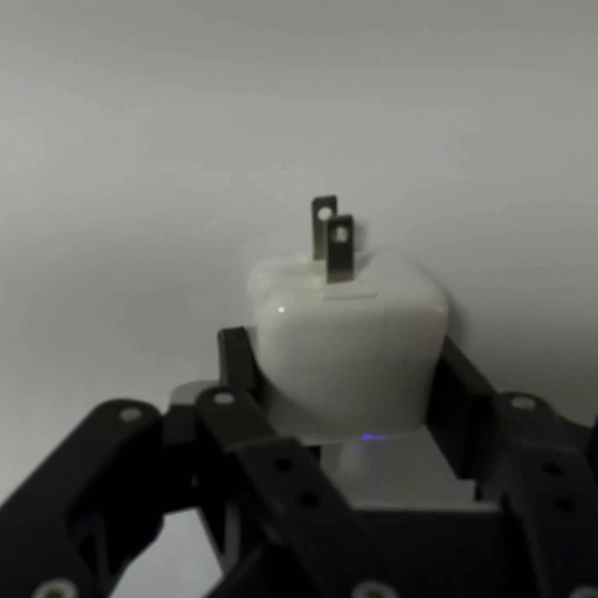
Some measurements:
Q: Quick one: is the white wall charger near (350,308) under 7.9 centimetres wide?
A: Yes
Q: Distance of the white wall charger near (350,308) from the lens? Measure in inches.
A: 5.5 inches
